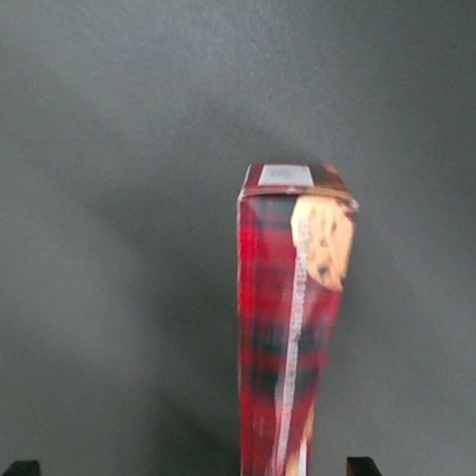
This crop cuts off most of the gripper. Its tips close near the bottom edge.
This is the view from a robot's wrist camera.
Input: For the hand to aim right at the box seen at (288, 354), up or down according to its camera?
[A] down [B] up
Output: B
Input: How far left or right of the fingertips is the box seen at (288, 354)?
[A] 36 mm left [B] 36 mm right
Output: B
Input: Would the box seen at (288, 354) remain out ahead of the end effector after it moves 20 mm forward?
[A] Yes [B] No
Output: A
